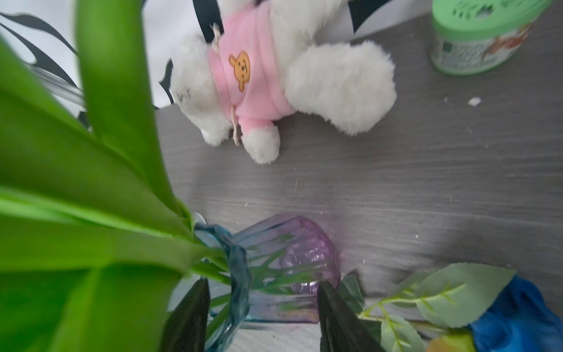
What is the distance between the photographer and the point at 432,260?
0.164 m

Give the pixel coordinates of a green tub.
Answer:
(481, 37)

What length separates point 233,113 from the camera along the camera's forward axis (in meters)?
0.276

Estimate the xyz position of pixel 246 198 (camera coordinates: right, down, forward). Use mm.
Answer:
(-38, 30, 299)

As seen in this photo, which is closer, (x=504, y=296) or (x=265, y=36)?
(x=504, y=296)

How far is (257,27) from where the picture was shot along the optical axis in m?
0.214

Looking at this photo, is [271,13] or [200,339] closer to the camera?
[200,339]

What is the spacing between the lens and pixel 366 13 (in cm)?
24.0

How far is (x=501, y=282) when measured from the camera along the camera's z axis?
0.356 feet

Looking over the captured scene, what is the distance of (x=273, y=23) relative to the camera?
203 millimetres

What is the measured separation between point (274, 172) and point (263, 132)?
56 millimetres

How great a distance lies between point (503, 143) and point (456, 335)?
142 millimetres

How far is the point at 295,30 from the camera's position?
19.7cm

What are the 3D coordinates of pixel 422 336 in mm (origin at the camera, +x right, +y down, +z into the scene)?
(113, 110, 146)

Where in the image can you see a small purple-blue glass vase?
(286, 262)

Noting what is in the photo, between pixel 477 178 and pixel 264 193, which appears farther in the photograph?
pixel 264 193

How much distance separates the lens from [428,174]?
0.180 metres

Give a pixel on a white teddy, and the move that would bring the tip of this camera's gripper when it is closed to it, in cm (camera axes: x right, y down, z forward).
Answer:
(274,76), offset (0.3, -15.4, 12.1)

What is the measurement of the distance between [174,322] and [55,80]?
689 millimetres

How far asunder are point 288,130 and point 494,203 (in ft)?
0.697
